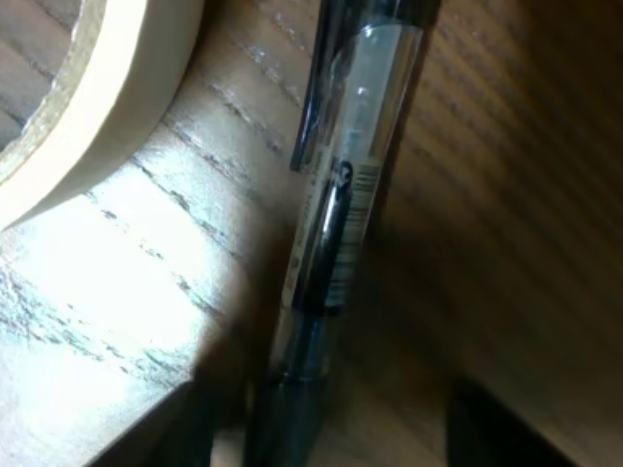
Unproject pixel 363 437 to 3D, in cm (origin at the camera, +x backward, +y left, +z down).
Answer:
(-10.0, -1.0, 3.9)

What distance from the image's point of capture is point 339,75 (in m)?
0.079

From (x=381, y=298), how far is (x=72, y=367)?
58 mm

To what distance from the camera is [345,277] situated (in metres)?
0.084

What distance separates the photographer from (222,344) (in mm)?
95

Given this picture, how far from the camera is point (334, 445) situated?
0.100 meters

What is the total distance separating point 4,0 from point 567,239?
0.097 meters

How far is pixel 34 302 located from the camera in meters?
0.094

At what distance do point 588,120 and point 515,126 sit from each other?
0.012 meters

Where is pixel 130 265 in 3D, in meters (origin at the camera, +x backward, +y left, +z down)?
(-0.092, 0.031, 0.006)

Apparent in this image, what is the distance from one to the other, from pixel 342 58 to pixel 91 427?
82 mm

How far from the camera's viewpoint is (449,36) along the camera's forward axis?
3.11 inches

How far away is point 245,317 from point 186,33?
0.157 ft

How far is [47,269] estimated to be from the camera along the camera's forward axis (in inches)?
3.64

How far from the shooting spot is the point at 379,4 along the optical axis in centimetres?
7.5

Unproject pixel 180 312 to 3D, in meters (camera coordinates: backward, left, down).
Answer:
(-0.094, 0.023, 0.014)

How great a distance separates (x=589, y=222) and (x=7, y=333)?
104 millimetres

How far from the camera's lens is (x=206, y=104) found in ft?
0.273
